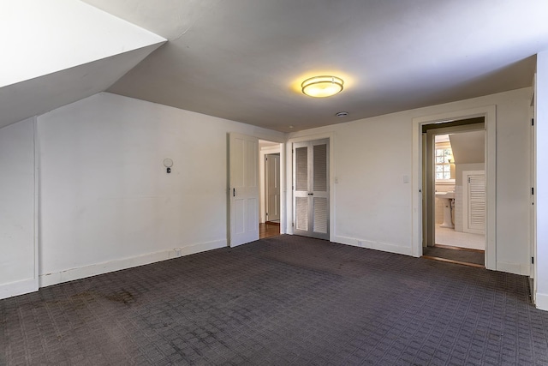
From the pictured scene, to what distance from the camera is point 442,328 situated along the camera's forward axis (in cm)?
208

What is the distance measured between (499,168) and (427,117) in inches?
46.2

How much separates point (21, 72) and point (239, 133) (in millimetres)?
3486

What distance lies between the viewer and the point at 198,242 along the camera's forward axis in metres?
4.32

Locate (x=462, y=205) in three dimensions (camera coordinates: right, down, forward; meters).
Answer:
(4.38, 0.52, 5.92)

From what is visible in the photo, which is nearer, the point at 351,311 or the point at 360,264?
the point at 351,311

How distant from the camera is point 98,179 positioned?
330 cm

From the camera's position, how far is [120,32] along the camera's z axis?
1819 mm

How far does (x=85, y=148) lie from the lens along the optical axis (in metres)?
3.19

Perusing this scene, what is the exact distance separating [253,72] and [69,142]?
239 cm

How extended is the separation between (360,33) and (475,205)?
565cm

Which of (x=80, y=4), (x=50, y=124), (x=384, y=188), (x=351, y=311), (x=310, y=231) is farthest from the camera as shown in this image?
(x=310, y=231)

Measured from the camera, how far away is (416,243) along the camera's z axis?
13.4 ft

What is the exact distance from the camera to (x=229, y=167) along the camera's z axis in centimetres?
471

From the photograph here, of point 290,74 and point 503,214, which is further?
point 503,214

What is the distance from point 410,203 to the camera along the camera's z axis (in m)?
4.14

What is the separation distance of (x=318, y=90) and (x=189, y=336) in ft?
8.80

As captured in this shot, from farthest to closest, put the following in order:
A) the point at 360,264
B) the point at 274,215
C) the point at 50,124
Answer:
the point at 274,215, the point at 360,264, the point at 50,124

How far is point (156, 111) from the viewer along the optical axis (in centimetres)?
380

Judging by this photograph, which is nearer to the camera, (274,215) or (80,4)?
(80,4)

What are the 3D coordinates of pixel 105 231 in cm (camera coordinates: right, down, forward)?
(-220, 64, 334)

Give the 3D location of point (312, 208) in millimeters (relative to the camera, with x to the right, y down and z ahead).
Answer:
(828, 558, 5543)

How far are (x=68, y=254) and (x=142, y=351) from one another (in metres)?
2.02
